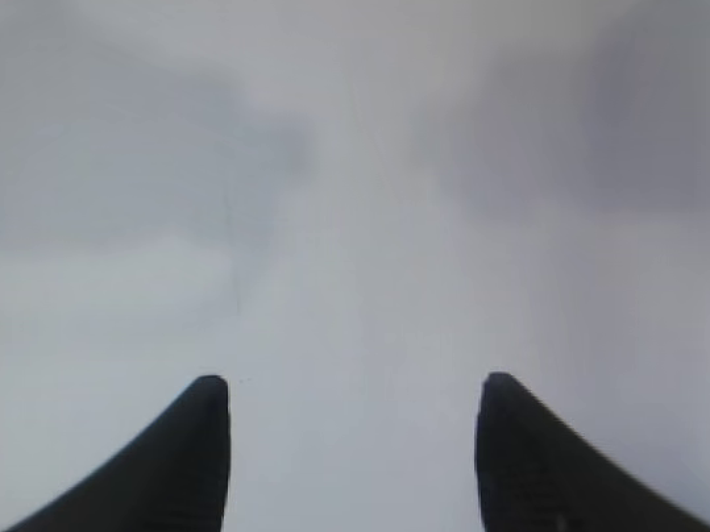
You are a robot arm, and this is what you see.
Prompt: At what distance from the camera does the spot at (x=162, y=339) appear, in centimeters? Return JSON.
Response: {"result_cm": 23.9}

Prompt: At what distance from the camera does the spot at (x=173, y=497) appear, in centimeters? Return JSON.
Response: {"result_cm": 8.5}

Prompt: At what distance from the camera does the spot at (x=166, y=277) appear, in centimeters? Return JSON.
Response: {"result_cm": 23.7}

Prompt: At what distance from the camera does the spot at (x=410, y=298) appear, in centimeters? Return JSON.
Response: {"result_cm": 24.5}

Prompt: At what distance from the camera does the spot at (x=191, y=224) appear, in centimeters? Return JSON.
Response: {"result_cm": 23.5}

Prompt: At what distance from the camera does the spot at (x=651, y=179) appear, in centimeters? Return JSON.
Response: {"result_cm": 24.6}

